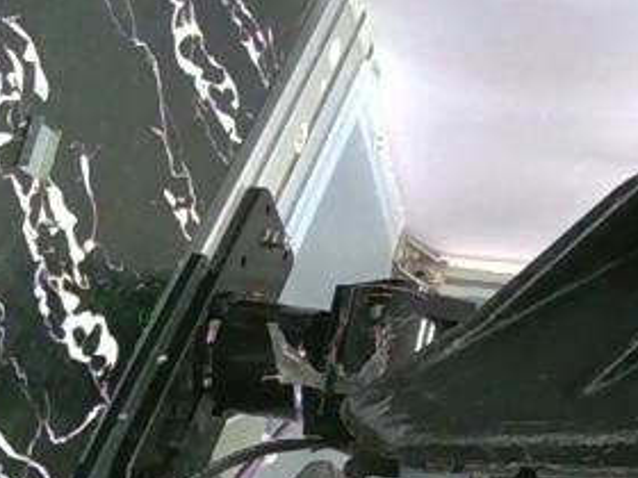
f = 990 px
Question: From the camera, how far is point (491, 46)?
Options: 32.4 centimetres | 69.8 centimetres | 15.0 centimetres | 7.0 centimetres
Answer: 69.8 centimetres

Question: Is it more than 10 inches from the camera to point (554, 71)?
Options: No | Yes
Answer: Yes

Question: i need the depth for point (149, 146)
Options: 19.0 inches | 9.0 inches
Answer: 19.0 inches

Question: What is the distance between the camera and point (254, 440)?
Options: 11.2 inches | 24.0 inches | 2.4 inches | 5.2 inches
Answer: 24.0 inches

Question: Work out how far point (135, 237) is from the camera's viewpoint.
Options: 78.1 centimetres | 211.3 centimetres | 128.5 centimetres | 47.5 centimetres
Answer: 47.5 centimetres

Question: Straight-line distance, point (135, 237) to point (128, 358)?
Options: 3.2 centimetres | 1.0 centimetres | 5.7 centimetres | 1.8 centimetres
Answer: 5.7 centimetres

